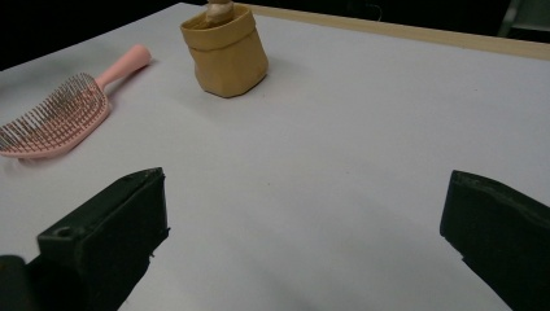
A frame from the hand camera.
camera-to-point x=40, y=197 distance (mm)	247
point x=56, y=148 distance from lens (mm)	285
deeper object, point x=234, y=73 vs point x=519, y=121	point x=234, y=73
point x=118, y=47 to point x=56, y=148 straight line (mm)	291
